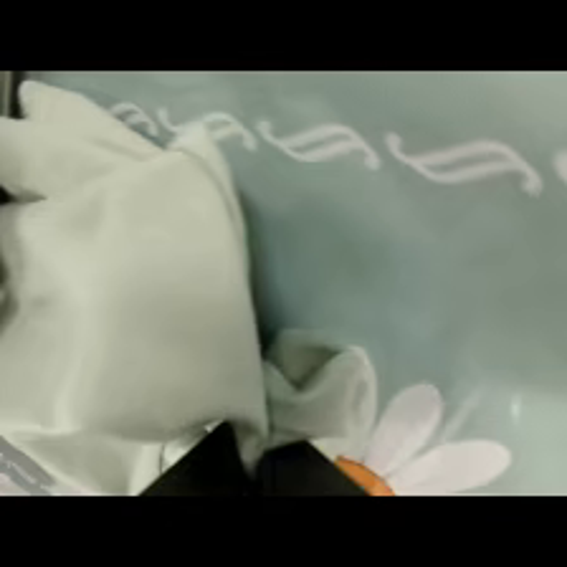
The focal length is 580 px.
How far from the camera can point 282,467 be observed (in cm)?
14.9

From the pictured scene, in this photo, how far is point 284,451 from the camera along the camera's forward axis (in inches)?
6.14

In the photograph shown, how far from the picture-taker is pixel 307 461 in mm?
150
